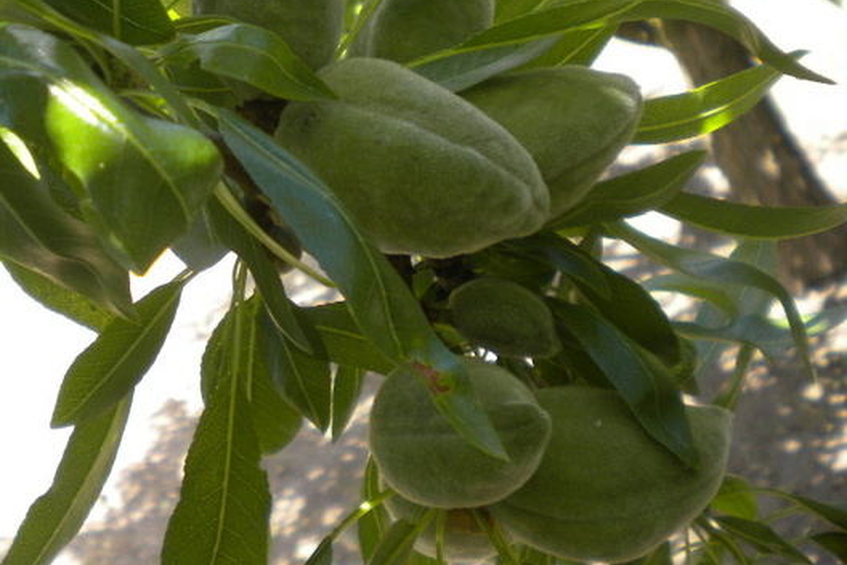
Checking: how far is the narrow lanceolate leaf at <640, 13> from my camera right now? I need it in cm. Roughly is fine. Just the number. 27
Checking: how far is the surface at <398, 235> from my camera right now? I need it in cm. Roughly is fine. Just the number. 23
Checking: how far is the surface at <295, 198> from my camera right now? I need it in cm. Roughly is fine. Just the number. 22
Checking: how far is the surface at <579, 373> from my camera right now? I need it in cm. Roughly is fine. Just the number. 27
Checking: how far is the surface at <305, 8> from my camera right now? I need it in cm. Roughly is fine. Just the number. 25
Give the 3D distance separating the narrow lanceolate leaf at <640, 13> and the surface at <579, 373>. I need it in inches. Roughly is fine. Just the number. 2
